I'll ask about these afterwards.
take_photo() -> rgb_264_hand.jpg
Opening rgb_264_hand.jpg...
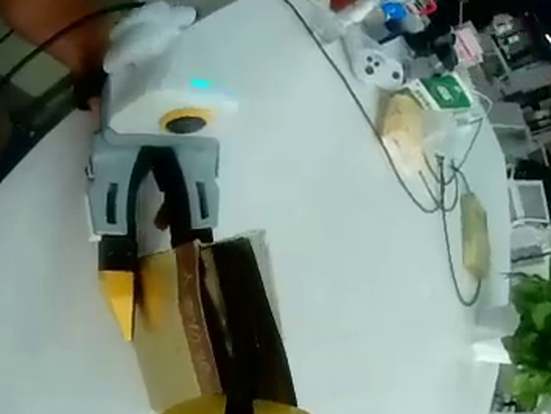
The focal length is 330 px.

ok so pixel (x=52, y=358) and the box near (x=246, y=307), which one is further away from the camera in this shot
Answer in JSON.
{"estimate": "pixel (x=52, y=358)"}

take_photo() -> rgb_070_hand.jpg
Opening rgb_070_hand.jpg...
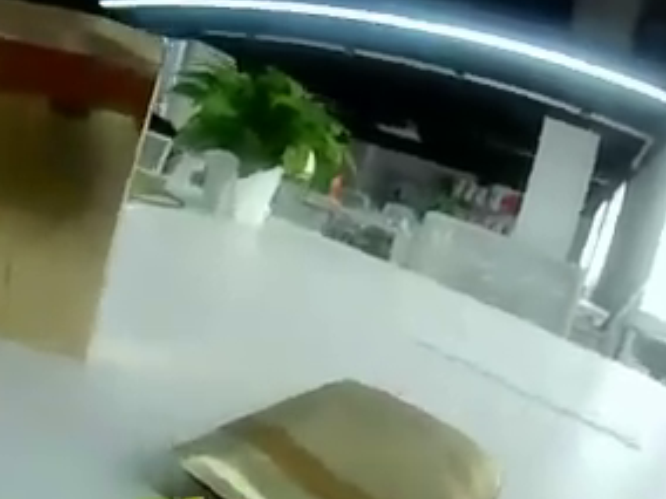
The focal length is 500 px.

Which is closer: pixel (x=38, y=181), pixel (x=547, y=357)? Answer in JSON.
{"estimate": "pixel (x=38, y=181)"}

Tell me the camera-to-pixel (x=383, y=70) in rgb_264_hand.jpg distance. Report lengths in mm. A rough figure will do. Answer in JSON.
{"estimate_mm": 534}

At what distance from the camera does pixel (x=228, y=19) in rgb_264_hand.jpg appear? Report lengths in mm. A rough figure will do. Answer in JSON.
{"estimate_mm": 386}

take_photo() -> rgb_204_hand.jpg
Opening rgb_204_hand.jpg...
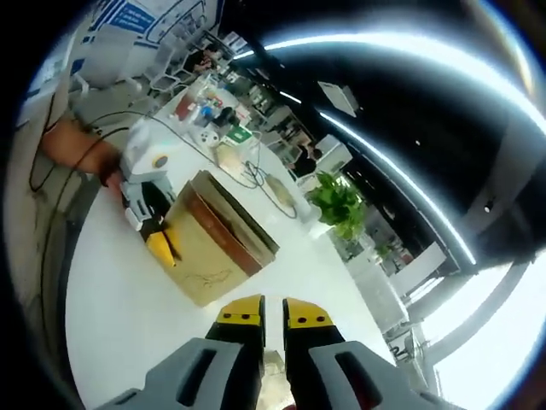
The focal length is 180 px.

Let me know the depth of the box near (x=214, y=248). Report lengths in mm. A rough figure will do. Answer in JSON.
{"estimate_mm": 189}

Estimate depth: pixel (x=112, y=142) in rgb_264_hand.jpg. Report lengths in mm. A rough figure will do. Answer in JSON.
{"estimate_mm": 184}

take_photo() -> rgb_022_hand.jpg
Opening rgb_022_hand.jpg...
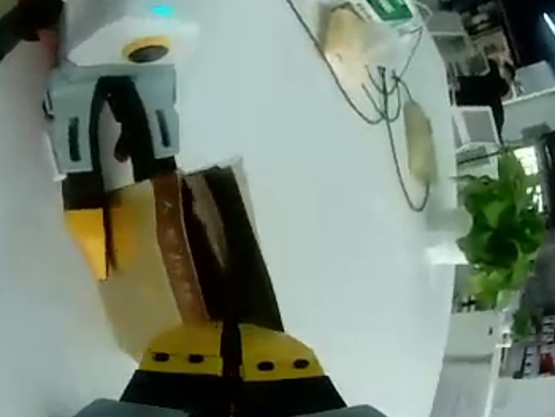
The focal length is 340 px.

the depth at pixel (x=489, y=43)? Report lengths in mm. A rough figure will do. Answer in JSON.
{"estimate_mm": 4176}

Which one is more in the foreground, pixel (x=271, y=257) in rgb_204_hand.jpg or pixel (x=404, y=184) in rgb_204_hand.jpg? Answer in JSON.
{"estimate": "pixel (x=271, y=257) in rgb_204_hand.jpg"}

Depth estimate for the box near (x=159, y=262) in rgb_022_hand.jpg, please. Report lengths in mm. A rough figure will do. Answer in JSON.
{"estimate_mm": 151}

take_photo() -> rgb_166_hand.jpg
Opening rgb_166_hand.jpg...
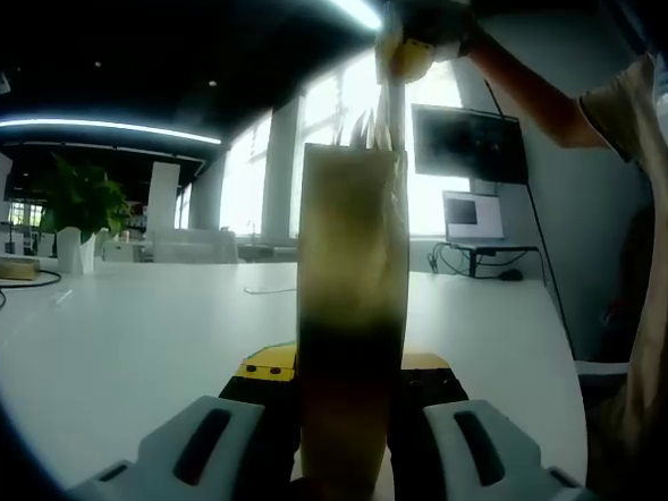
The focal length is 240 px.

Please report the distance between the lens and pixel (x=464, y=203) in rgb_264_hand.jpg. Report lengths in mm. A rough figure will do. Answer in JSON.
{"estimate_mm": 724}

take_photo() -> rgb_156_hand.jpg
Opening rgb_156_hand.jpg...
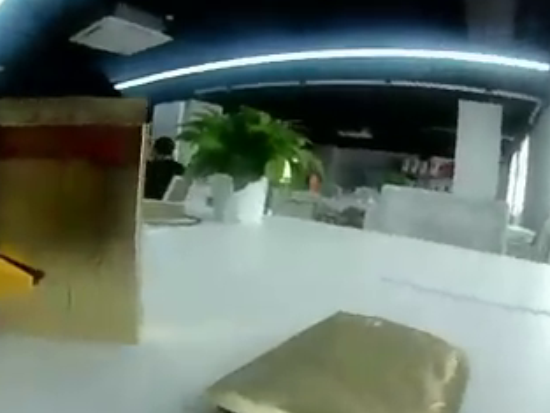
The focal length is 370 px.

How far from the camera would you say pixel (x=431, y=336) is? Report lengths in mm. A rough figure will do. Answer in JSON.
{"estimate_mm": 247}

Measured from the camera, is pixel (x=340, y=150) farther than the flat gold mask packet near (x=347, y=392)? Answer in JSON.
{"estimate": true}

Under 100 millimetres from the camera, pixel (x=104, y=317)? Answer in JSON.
{"estimate": false}

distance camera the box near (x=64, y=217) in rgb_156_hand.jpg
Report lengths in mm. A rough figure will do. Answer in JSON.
{"estimate_mm": 218}

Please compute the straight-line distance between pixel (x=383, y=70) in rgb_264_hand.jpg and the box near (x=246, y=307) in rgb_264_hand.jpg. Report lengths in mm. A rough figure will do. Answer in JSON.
{"estimate_mm": 545}

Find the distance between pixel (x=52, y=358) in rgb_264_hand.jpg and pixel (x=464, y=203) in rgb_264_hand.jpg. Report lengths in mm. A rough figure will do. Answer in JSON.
{"estimate_mm": 840}

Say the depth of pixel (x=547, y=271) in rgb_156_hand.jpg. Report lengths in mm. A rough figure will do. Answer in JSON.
{"estimate_mm": 713}

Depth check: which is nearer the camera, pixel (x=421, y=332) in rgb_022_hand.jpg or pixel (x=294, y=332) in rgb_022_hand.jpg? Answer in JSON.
{"estimate": "pixel (x=294, y=332) in rgb_022_hand.jpg"}

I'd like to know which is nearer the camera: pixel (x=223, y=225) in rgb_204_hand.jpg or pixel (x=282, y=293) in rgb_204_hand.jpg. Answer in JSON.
{"estimate": "pixel (x=223, y=225) in rgb_204_hand.jpg"}

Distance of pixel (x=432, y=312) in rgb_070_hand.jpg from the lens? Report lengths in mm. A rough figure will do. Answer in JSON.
{"estimate_mm": 739}

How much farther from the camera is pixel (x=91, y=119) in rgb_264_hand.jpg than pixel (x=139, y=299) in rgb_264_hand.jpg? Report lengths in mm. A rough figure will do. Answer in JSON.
{"estimate_mm": 55}

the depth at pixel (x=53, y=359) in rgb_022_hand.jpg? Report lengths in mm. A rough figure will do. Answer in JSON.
{"estimate_mm": 191}

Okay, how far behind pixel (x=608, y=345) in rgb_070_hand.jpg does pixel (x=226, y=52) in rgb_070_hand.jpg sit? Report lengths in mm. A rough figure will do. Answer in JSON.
{"estimate_mm": 3095}

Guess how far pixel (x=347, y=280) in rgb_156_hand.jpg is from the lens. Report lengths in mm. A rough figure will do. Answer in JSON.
{"estimate_mm": 488}

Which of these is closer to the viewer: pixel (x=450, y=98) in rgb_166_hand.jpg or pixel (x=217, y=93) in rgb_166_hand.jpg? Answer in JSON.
{"estimate": "pixel (x=450, y=98) in rgb_166_hand.jpg"}

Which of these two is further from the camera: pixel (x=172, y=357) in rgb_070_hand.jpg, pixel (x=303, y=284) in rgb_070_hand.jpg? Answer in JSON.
{"estimate": "pixel (x=303, y=284) in rgb_070_hand.jpg"}

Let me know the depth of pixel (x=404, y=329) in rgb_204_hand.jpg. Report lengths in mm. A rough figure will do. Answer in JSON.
{"estimate_mm": 1616}

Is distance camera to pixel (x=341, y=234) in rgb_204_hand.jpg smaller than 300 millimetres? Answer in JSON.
{"estimate": false}

